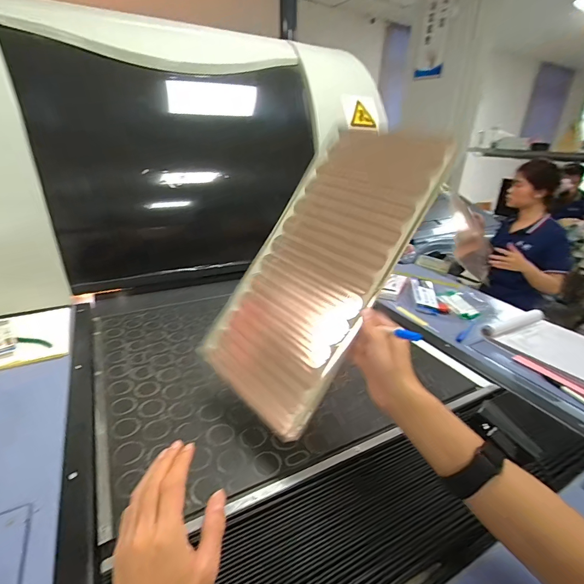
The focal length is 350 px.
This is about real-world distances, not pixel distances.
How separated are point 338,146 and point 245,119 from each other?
0.629m

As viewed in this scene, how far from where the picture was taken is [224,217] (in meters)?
1.351

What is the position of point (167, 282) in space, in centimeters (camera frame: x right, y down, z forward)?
(-50.4, -3.6, 139.6)

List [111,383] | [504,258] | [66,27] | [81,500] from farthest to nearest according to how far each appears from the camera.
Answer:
[504,258] → [66,27] → [111,383] → [81,500]

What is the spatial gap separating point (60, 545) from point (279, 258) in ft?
1.567

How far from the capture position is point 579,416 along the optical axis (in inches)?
24.95

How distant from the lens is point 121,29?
115.8cm

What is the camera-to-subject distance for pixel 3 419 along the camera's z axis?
602mm

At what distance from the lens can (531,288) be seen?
183.7cm

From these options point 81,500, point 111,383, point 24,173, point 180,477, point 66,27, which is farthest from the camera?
point 66,27

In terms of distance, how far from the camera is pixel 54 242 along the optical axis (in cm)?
91.4

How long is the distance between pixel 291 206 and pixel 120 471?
497 millimetres

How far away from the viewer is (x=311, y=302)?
1.821 ft

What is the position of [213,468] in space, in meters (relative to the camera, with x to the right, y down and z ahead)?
(-0.114, 0.258, 0.504)

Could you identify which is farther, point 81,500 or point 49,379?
point 49,379

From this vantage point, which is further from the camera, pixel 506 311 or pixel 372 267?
pixel 506 311

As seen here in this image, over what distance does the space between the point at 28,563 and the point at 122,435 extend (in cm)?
18.2

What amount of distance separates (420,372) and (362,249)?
367 mm

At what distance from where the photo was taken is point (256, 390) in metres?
0.532

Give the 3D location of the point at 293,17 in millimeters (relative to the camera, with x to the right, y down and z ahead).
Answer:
(8, -1660, 2095)

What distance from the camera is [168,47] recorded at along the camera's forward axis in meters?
1.199

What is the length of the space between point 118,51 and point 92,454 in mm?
1264

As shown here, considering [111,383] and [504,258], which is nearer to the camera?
[111,383]
